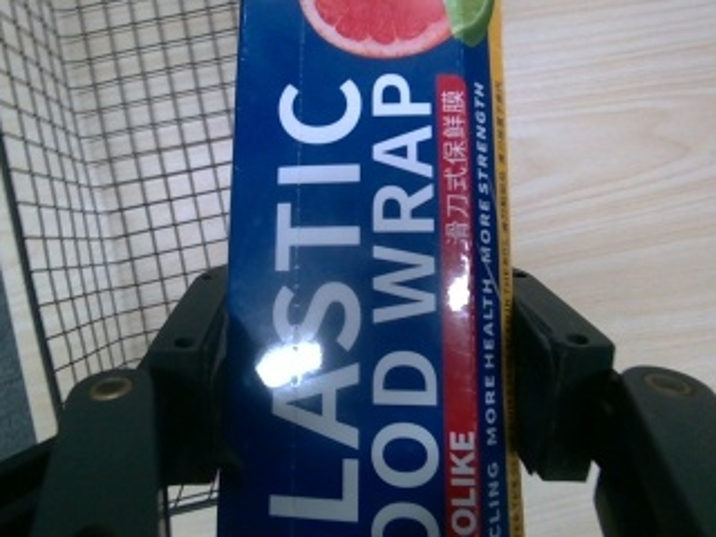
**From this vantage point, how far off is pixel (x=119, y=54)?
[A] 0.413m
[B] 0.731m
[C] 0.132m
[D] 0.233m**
D

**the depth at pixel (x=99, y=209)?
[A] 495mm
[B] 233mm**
B

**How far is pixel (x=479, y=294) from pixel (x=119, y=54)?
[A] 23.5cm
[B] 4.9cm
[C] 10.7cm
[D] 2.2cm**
A

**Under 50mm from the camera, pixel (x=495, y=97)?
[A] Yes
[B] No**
B

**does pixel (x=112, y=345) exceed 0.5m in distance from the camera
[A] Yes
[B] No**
B

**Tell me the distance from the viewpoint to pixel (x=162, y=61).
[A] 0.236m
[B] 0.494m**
A

